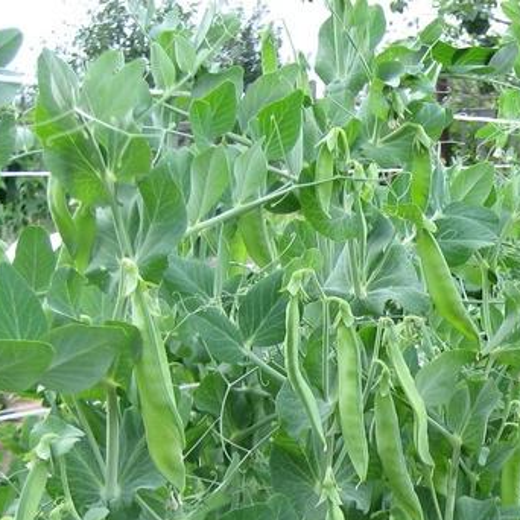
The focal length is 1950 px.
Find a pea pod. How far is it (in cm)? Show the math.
Position in the image: (158, 393)
Opposite edges: (128, 262), (177, 487)
Size in the image = √((177 - 128)² + (487 - 262)²) = 230 px
Real size ≈ 10.4 cm
Distance = focal length × real size / size in the image = 1950 × 10.4 / 230 = 88.2 cm
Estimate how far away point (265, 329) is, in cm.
99.4
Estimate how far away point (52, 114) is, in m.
0.87
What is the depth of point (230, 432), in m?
1.05
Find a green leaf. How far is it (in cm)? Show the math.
Position in the image: (160, 216)
Opposite edges: (155, 259), (164, 164)
Size in the image = √((164 - 155)² + (259 - 164)²) = 95 px
Real size ≈ 4.4 cm
Distance = focal length × real size / size in the image = 1950 × 4.4 / 95 = 90.3 cm
